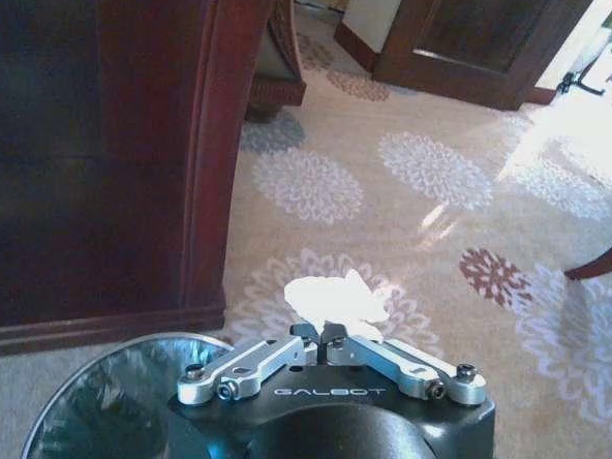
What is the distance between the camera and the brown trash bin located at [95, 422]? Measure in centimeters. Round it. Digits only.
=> 38
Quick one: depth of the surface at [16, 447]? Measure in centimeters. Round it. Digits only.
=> 52
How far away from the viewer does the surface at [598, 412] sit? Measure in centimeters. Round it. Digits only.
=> 84
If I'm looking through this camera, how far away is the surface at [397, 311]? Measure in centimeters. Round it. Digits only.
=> 89
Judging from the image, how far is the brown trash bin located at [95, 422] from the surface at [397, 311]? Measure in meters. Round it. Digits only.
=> 0.65
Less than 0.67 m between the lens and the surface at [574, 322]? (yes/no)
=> no
